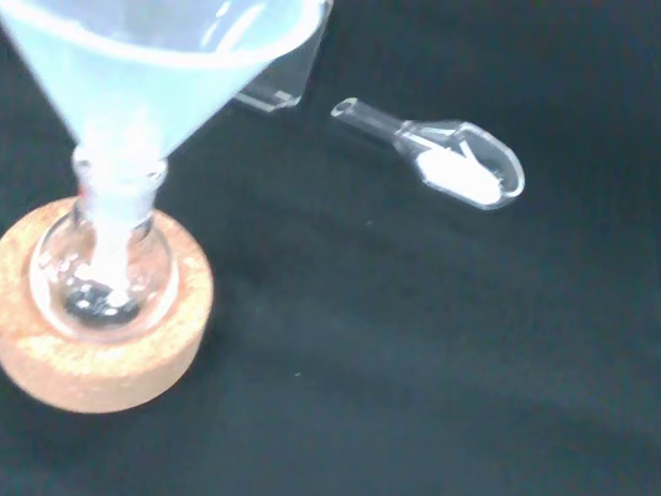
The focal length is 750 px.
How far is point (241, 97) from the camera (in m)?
0.39
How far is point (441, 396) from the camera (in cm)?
33.4
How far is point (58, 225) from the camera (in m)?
0.25
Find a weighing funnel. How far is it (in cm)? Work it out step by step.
Position in the image: (452, 157)
Endpoints: (337, 105), (523, 187)
Size in the image = √((523 - 337)² + (187 - 105)²) = 203 px
Actual size ≈ 10.9 cm
Depth = focal length × actual size / size in the image = 750 × 10.9 / 203 = 40.3 cm
